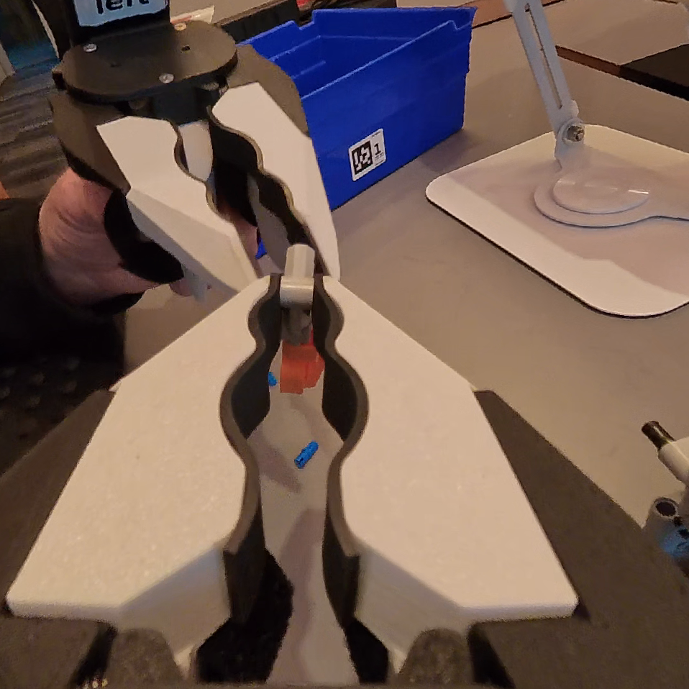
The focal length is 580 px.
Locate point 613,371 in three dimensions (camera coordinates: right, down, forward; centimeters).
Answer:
(13.2, 1.3, 30.7)

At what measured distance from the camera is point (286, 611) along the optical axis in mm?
237

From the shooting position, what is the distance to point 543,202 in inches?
16.69

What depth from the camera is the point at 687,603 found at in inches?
2.70

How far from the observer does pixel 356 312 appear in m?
0.116

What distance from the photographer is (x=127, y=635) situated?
59 mm

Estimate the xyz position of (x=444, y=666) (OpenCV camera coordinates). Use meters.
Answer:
(0.009, 0.032, 0.059)

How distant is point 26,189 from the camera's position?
2889mm

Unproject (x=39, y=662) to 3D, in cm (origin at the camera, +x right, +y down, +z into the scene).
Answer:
(-3.1, 3.2, 5.6)

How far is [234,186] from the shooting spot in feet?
0.777

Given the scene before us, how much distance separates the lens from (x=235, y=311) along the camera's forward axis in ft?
0.372

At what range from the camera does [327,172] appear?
18.23 inches
